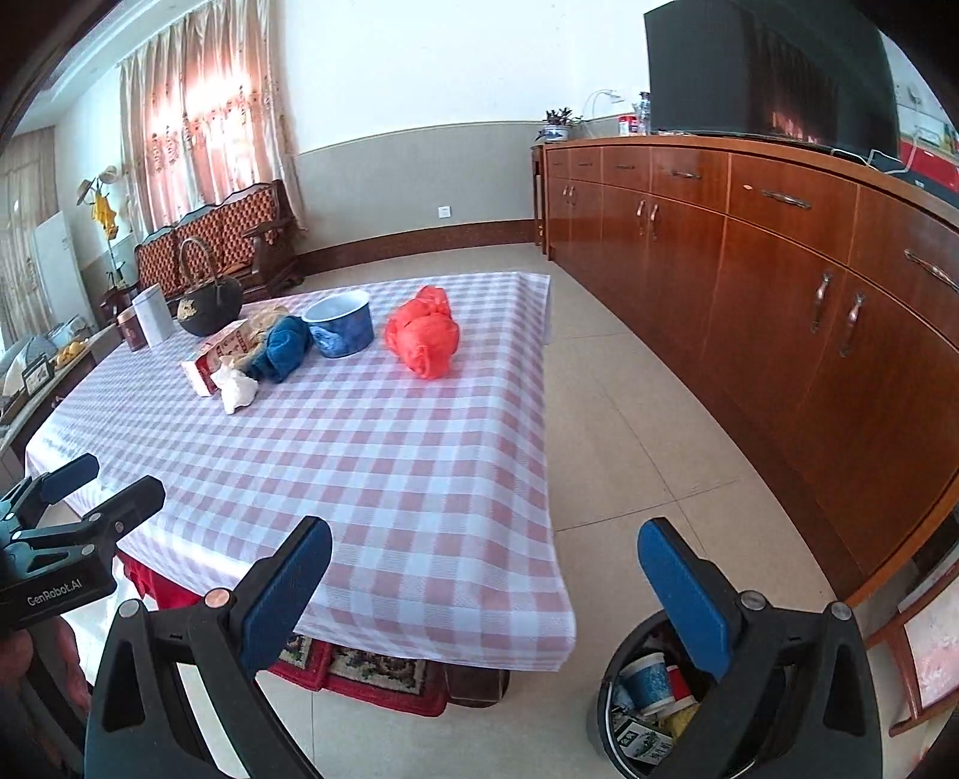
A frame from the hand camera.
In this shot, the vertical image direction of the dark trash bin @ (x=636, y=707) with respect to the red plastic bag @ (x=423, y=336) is down.
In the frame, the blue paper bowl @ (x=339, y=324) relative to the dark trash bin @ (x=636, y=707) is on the left.
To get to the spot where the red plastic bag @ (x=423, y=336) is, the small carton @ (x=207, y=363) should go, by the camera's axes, 28.5 centimeters right, 0.5 centimeters up and 4.6 centimeters back.
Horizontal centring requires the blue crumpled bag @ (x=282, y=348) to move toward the right.
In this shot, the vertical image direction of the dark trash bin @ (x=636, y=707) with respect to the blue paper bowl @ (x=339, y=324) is down.
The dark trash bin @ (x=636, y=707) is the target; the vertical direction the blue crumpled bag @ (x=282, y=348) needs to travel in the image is down.
